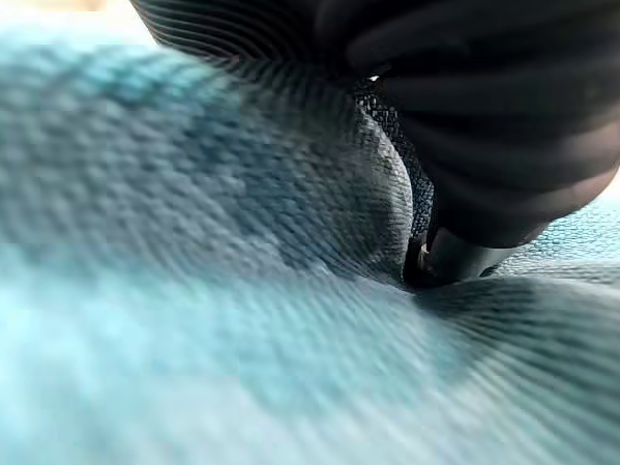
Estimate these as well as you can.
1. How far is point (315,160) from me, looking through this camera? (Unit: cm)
around 6.9 centimeters
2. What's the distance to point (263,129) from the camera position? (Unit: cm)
around 6.4 centimeters
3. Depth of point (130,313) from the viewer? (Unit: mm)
around 48 millimeters
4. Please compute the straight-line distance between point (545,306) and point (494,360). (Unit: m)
around 0.015 meters
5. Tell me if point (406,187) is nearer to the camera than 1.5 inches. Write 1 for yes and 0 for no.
0
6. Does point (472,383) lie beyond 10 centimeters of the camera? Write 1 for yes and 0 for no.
0
